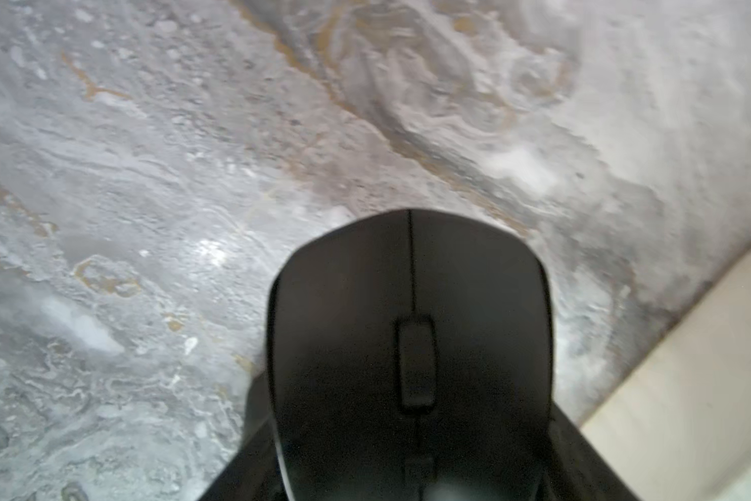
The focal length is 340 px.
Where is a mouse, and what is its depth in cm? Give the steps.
Location: (409, 316)
Opposite edges: (266, 358), (552, 358)
Apparent size = 552 - 266 = 286 px
Physical size ≈ 5.2 cm
Depth = focal length * physical size / apparent size = 340 * 5.2 / 286 = 6.2 cm
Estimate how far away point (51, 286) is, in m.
0.13
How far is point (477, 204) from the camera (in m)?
0.15
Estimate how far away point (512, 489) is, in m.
0.06
